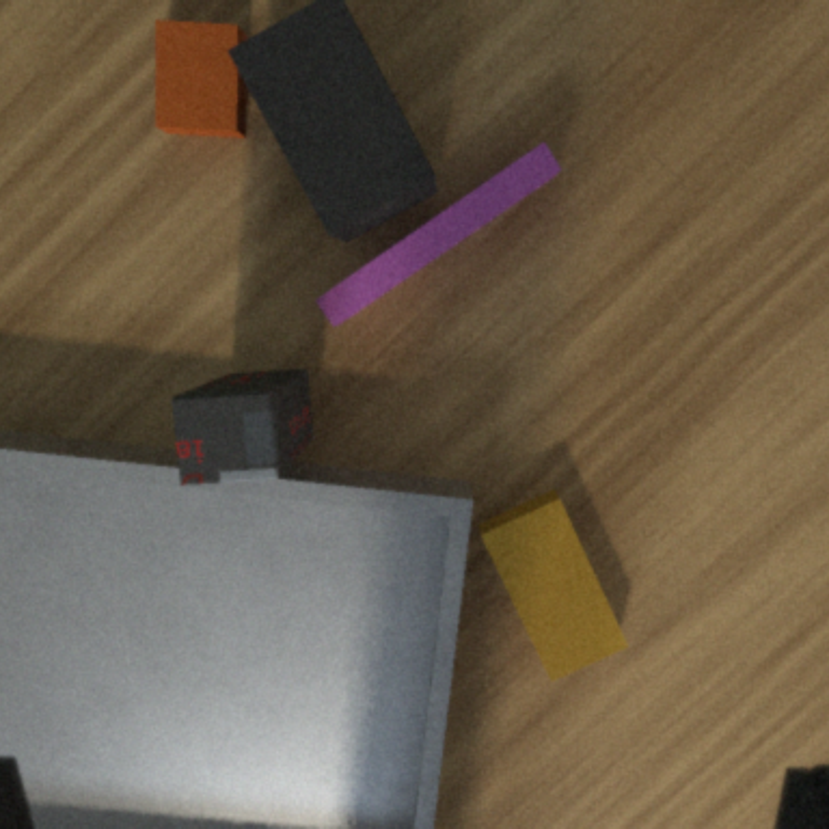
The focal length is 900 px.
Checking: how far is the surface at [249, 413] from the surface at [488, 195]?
117 millimetres
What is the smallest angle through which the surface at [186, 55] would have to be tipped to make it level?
0°
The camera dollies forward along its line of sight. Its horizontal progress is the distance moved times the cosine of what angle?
82°
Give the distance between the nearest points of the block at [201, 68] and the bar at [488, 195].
63 millimetres
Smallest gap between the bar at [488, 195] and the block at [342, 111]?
8 millimetres
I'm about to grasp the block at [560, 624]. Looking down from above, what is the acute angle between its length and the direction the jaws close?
64°
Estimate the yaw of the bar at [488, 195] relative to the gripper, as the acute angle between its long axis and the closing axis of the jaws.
35°
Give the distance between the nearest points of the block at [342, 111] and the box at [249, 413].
50 millimetres
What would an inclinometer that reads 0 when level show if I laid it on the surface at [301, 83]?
0°
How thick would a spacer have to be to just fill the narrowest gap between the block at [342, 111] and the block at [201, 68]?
5 millimetres
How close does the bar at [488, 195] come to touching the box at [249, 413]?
21 millimetres
